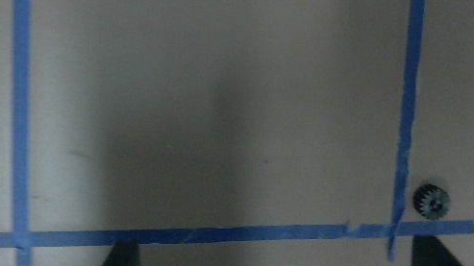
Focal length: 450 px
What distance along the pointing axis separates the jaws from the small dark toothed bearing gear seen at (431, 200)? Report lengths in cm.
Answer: 14.0
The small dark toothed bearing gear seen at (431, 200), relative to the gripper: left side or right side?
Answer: right
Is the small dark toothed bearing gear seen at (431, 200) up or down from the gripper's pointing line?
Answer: down
